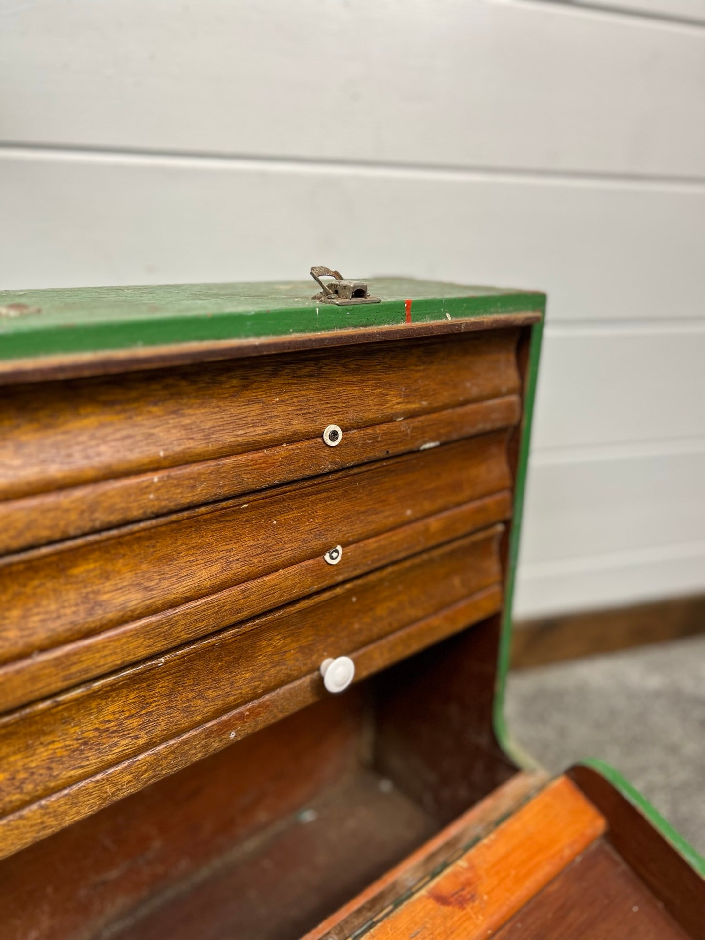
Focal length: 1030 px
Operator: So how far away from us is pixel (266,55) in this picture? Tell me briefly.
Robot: Pixel (266,55) sits about 32.5 inches away.
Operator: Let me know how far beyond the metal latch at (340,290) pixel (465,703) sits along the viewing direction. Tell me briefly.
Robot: The gap is 9.2 inches.
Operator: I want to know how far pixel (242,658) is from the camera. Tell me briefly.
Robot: Pixel (242,658) sits about 24.2 inches away.
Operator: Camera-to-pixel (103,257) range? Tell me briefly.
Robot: Roughly 32.1 inches from the viewpoint.
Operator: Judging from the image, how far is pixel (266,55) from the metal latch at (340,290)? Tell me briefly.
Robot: Roughly 12.4 inches.
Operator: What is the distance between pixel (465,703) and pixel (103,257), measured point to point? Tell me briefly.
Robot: roughly 18.2 inches
